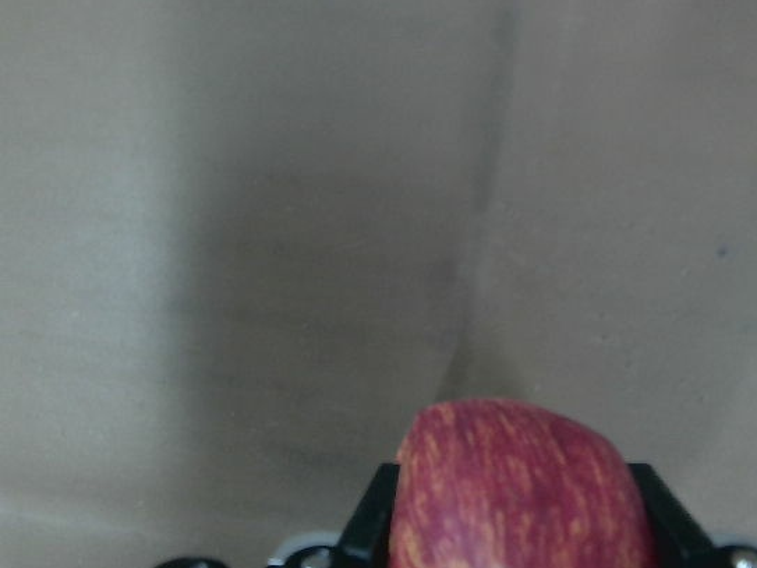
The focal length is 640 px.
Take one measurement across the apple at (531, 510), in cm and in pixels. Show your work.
Actual size: about 4.6 cm
Opposite edges: (393, 510), (644, 510)
Size in the image = 644 - 393 = 251 px
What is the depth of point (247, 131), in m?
0.154
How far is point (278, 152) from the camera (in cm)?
15.5
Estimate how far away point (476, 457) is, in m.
0.119
